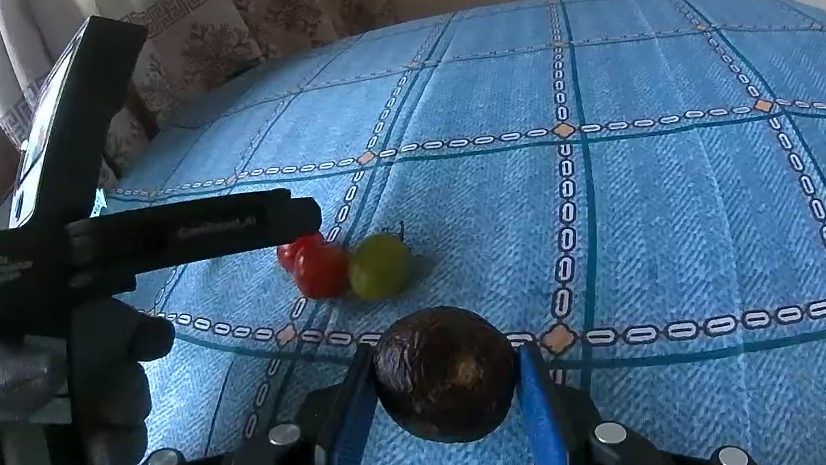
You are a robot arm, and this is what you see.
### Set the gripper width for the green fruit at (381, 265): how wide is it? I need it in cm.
About 2.7 centimeters.

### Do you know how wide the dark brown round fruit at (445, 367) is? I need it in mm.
Something like 38 millimeters.

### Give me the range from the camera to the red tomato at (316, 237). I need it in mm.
197 millimeters.

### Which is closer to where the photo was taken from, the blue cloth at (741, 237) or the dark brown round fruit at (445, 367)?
The nearer one is the dark brown round fruit.

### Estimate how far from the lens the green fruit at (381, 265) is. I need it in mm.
Roughly 176 millimeters from the viewpoint.

